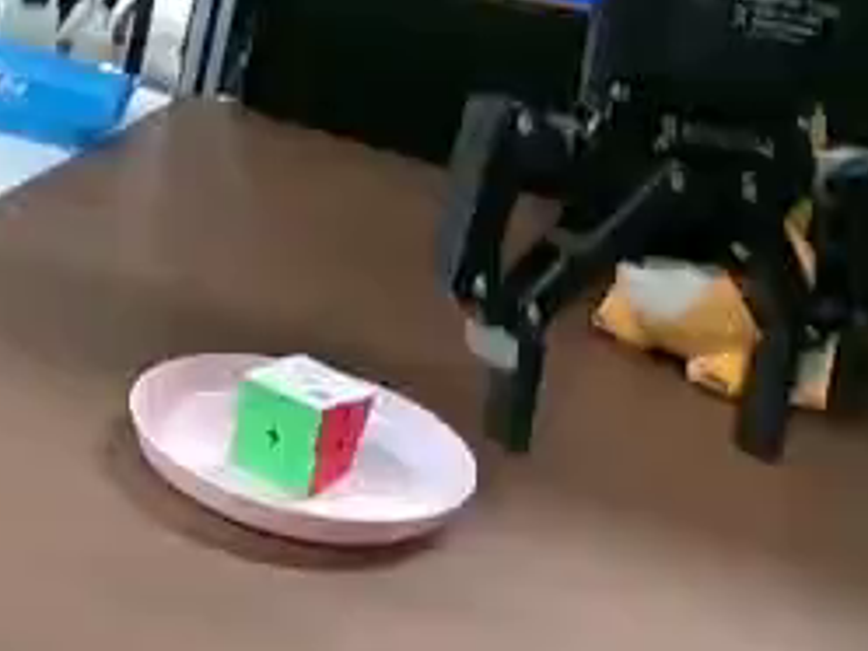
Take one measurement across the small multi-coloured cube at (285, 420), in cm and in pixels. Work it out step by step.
Real size ≈ 6.4 cm
Endpoints: (240, 402), (357, 449)
Size in pixels = sqrt((357 - 240)^2 + (449 - 402)^2) = 126 px
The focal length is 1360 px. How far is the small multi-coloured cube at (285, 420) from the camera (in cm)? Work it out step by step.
Depth = focal length * real size / size in pixels = 1360 * 6.4 / 126 = 69.1 cm
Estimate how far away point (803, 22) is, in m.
0.43
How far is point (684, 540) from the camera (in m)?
0.78
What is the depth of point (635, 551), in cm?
74.5
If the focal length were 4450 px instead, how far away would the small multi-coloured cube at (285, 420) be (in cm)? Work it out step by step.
Depth = focal length * real size / size in pixels = 4450 * 6.4 / 126 = 226.0 cm
